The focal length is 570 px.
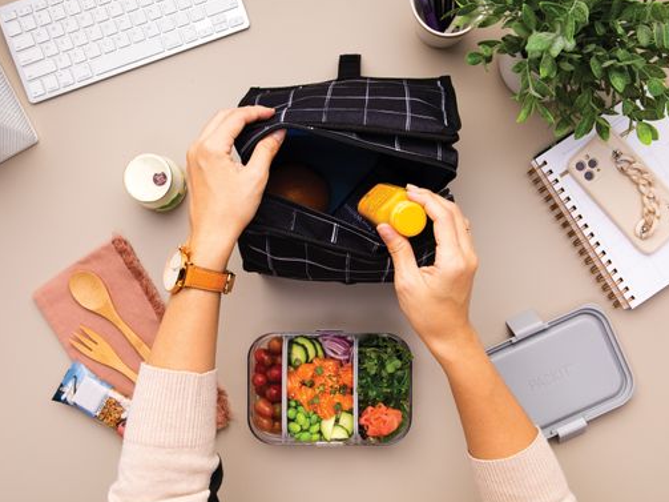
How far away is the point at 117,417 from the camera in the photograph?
2.96ft

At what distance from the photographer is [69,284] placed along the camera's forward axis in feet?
3.01

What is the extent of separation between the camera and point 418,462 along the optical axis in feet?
2.93

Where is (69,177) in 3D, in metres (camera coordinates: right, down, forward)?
(-0.43, -0.12, 0.93)

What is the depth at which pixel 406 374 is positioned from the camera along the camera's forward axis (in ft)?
2.81

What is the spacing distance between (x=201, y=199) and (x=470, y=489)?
23.9 inches

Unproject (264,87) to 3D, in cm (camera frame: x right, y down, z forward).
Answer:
(-11, -27, 92)

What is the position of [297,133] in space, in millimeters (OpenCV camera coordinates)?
(-50, -158, 764)

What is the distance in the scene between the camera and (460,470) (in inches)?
35.1

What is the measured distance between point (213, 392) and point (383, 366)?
0.27 metres

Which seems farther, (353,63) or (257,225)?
(353,63)

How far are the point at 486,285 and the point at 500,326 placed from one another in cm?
7

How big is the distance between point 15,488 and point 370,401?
1.94 ft

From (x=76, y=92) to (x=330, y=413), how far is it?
2.13 feet

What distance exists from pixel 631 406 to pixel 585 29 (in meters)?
0.58

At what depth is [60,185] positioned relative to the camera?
93 cm

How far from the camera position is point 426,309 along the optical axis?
67 cm

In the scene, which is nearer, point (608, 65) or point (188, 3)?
point (608, 65)

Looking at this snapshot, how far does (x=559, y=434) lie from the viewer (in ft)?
2.83

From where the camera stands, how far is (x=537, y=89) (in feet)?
2.32

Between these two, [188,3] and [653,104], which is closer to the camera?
[653,104]
